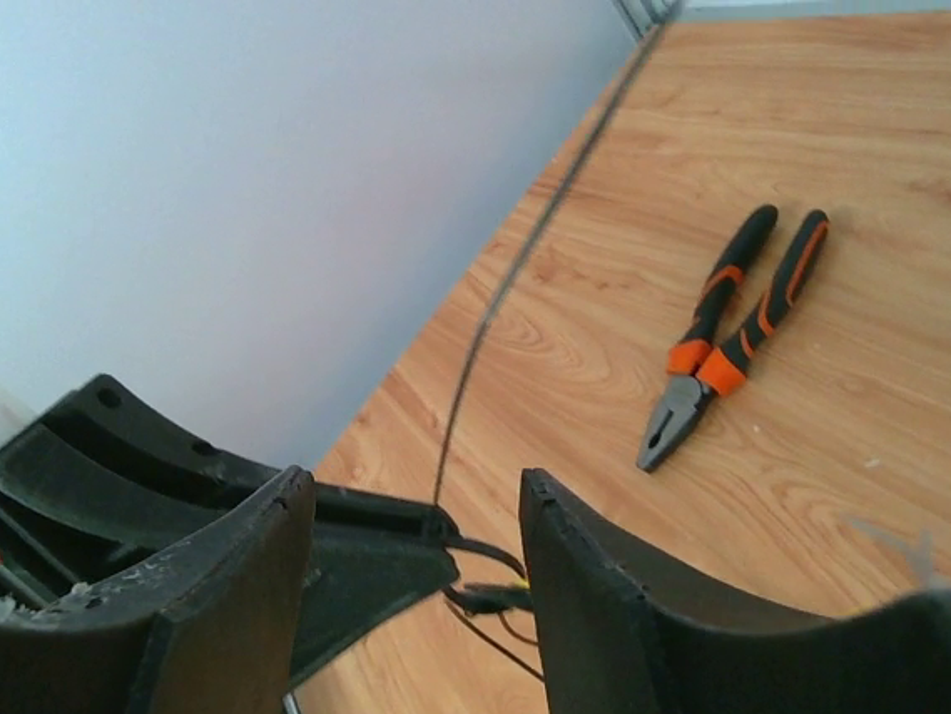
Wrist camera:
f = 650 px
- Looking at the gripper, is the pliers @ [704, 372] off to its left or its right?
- Right, as far as I can tell.
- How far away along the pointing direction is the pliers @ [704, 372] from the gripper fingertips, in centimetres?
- 19.8 centimetres forward.
